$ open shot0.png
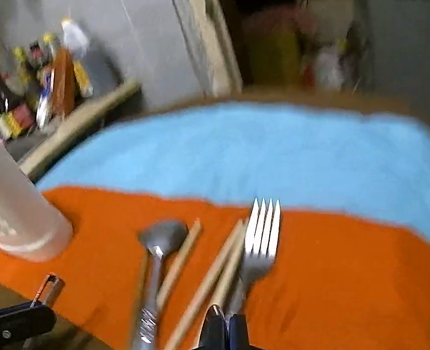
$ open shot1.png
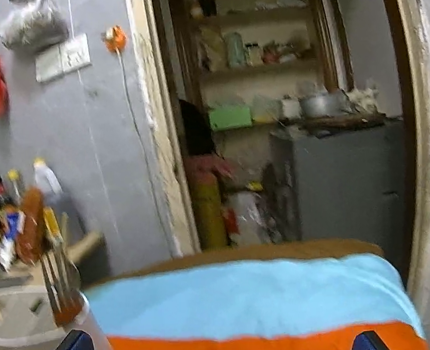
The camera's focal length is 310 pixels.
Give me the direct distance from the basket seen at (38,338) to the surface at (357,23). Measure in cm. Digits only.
175.7
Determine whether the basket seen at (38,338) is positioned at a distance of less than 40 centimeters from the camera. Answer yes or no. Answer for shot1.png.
Yes
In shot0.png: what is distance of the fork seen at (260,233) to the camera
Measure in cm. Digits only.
22.7
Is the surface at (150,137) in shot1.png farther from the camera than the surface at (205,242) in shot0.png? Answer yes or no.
Yes
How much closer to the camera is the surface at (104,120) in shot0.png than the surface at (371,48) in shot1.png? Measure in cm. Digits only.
49.8
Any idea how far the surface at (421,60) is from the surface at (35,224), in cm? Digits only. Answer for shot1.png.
110.2
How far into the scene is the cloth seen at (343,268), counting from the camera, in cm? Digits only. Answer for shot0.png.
18.5
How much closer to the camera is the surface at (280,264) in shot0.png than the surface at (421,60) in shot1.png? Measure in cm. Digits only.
44.9
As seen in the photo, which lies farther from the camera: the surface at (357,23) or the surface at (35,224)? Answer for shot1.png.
surface at (357,23)
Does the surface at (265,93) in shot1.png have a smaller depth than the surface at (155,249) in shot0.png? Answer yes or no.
No
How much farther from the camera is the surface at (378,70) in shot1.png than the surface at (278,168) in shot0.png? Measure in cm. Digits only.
97.9
